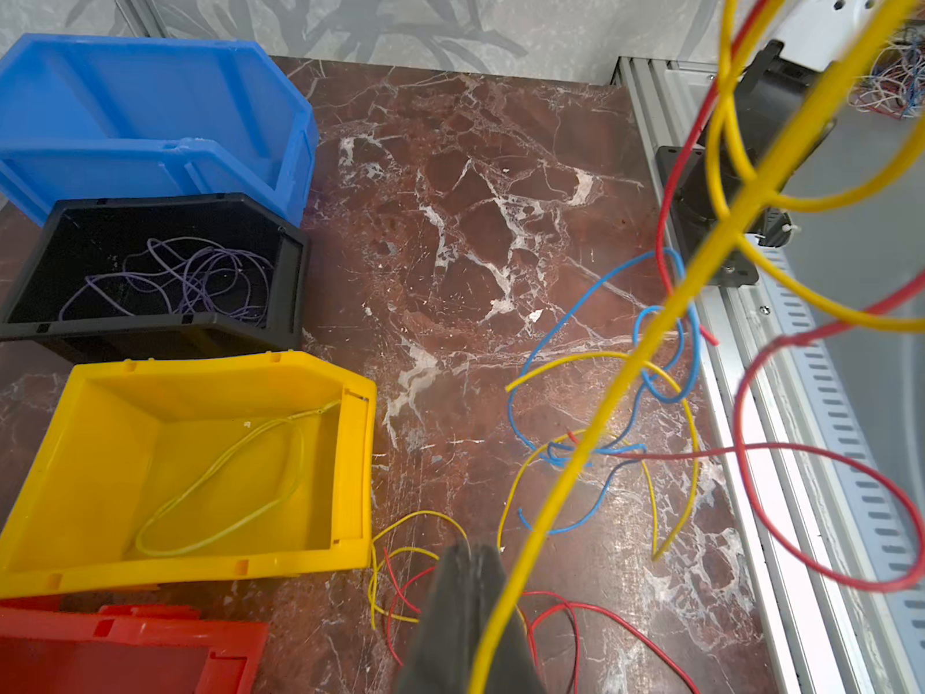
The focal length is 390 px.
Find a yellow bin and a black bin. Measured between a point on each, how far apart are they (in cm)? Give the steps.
Yellow bin: pixel (150, 420), depth ≈ 29.6 cm
Black bin: pixel (96, 235), depth ≈ 32.5 cm
Offset across the image ≈ 15.6 cm
Depth offset = 32.5 - 29.6 = 2.9 cm
Straight-line distance = √(offset across the image² + depth offset²) = √(15.6² + 2.9²) = 15.9 cm
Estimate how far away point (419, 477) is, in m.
0.300
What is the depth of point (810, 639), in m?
0.263
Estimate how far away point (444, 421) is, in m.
0.322
